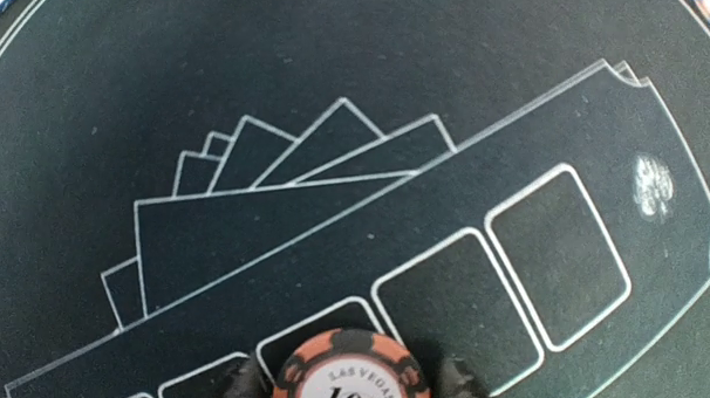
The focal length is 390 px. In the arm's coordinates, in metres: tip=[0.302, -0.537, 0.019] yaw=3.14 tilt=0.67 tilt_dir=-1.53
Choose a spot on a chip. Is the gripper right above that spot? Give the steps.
Chip: pixel (352, 385)
Where the gripper would land: (349, 378)
Offset right in the picture ~ 0.001 m
Offset up in the picture ~ 0.001 m
Picture right, in the arm's axes = (cos(yaw), sin(yaw)) = (cos(3.14), sin(3.14)) = (-1.000, 0.002)
Picture up, in the arm's axes = (-sin(yaw), cos(yaw)) = (-0.002, -1.000)
Move = offset right * picture right + offset up * picture up = 0.001 * (-1.000, 0.002) + 0.001 * (-0.002, -1.000) = (-0.001, -0.001) m
Goal = tip + move = (0.302, -0.537) + (-0.001, -0.001) = (0.301, -0.538) m
Length of the move = sqrt((-0.001)**2 + (-0.001)**2) = 0.001 m
Lined up (within 0.02 m)? 0.001 < 0.02, so yes
